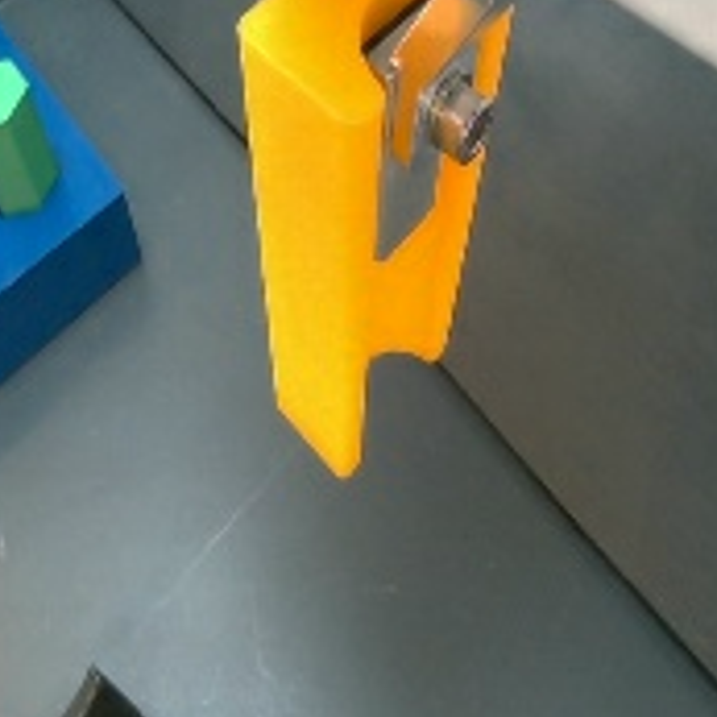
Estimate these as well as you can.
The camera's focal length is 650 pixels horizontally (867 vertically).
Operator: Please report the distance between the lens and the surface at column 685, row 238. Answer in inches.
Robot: 12.1 in
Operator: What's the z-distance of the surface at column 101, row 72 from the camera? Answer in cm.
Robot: 46.9 cm
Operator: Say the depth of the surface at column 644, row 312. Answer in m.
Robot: 0.319 m
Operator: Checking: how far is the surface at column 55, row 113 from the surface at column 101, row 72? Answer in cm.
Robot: 9.9 cm
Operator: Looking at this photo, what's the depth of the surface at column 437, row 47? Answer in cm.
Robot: 11.2 cm
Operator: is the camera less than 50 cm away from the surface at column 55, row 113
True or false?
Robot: true
